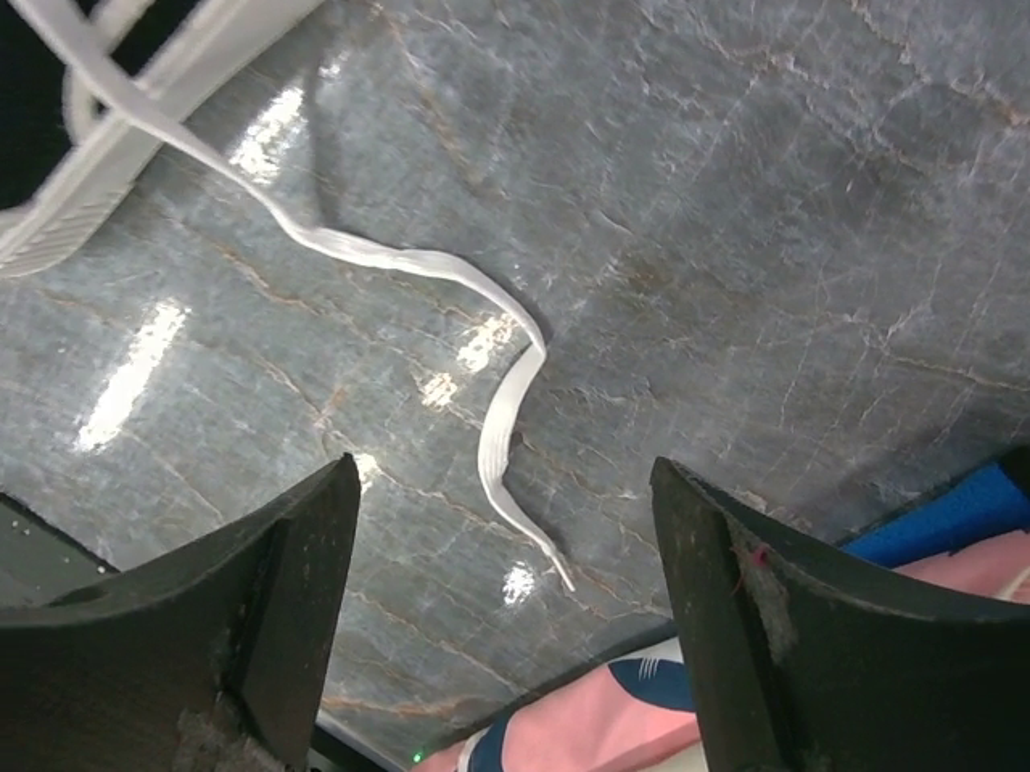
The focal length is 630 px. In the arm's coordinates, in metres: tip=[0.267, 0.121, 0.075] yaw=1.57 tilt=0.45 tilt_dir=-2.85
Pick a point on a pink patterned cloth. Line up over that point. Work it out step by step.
Pink patterned cloth: pixel (620, 719)
Where the gripper would land: (531, 373)
Error right in the image ≈ 0.036 m
Error up in the image ≈ -0.117 m
Image right, in the arm's axes = (cos(yaw), sin(yaw)) = (cos(1.57), sin(1.57)) = (0.001, 1.000)
Image up, in the arm's axes = (-sin(yaw), cos(yaw)) = (-1.000, 0.001)
Move = error right × image right + error up × image up = 0.036 × (0.001, 1.000) + (-0.117) × (-1.000, 0.001) = (0.117, 0.036) m
Target = tip + move = (0.267, 0.121) + (0.117, 0.036) = (0.384, 0.157) m
Length of the move = √(0.117² + 0.036²) = 0.122 m
Already lined up (within 0.02 m)? 0.122 ≥ 0.02, so no
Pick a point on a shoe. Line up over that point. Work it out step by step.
Shoe: pixel (73, 156)
Where the gripper would land: (531, 373)
Error right in the image ≈ -0.106 m
Error up in the image ≈ 0.069 m
Image right, in the arm's axes = (cos(yaw), sin(yaw)) = (cos(1.57), sin(1.57)) = (0.001, 1.000)
Image up, in the arm's axes = (-sin(yaw), cos(yaw)) = (-1.000, 0.001)
Move = error right × image right + error up × image up = -0.106 × (0.001, 1.000) + 0.069 × (-1.000, 0.001) = (-0.069, -0.106) m
Target = tip + move = (0.267, 0.121) + (-0.069, -0.106) = (0.198, 0.015) m
Length of the move = √((-0.069)² + (-0.106)²) = 0.126 m
Already lined up (within 0.02 m)? 0.126 ≥ 0.02, so no
